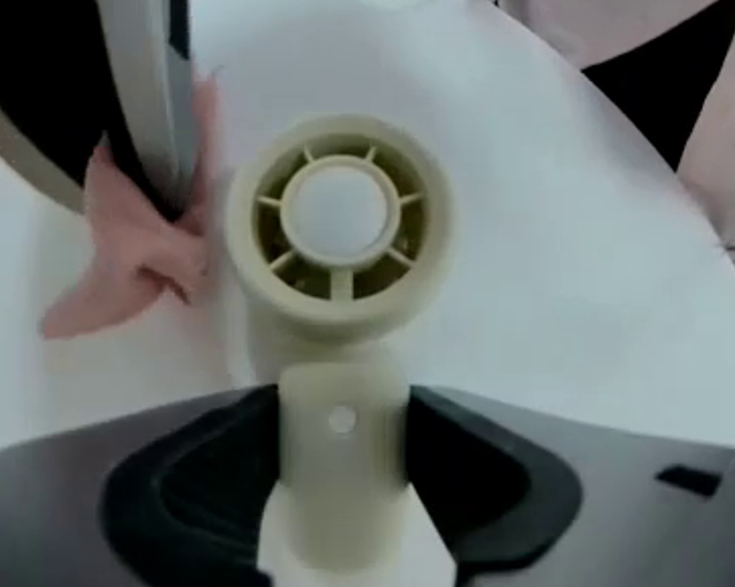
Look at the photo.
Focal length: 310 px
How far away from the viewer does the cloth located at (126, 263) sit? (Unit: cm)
approx. 7.8 centimetres
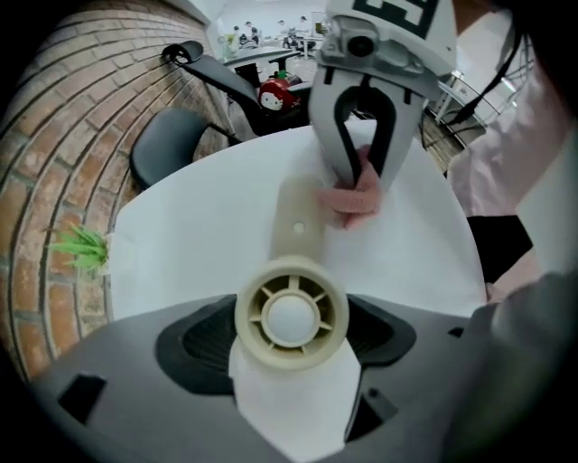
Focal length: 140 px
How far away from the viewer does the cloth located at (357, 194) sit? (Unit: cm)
approx. 9.2 centimetres
